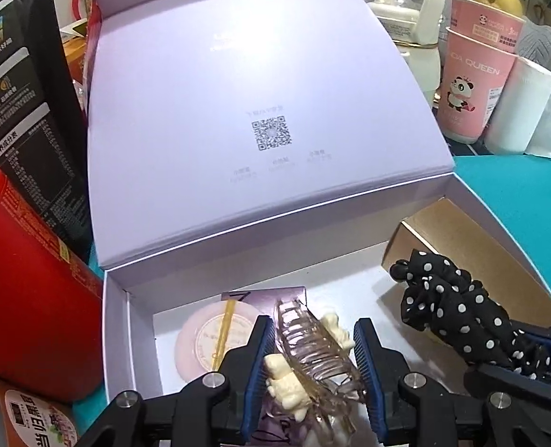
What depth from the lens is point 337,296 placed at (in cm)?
17.4

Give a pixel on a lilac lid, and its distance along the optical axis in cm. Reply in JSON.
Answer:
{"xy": [255, 118], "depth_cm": 15.8}

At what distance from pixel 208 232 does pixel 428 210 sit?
4.47 inches

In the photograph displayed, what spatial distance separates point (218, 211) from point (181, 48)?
122 mm

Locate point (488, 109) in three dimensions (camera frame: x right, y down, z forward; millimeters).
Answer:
(234, -137, 249)

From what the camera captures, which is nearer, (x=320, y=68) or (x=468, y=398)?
(x=468, y=398)

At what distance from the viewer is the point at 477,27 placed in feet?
0.61

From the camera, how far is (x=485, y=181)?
22.5cm

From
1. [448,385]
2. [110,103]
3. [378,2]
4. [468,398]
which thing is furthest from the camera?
[378,2]

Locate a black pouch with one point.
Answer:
[3, 70]

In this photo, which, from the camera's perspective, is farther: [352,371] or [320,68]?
[320,68]

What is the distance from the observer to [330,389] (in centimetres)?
8.0

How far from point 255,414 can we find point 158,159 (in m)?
0.13

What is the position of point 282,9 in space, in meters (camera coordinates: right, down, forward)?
(0.000, -0.165, 0.181)

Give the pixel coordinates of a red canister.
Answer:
(12, 270)

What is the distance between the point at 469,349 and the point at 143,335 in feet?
0.55

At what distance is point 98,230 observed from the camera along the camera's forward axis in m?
0.14

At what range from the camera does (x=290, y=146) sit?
0.16m

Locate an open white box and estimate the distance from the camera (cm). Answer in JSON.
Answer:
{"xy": [122, 342], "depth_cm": 12.8}

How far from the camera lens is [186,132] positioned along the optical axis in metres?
0.15

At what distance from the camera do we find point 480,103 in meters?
0.24
